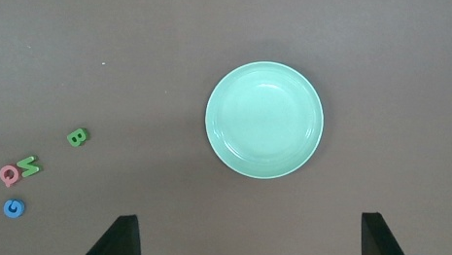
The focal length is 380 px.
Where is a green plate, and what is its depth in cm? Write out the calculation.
Location: (263, 110)
Edges: (223, 161), (306, 78)
Apparent size = √((306 − 223)² + (161 − 78)²) = 117 px
Real size ≈ 19.8 cm
Depth = focal length × real size ÷ apparent size = 380 × 19.8 ÷ 117 = 64.3 cm
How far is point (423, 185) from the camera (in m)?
0.659
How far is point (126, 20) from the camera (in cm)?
65.0
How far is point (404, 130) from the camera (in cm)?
65.4
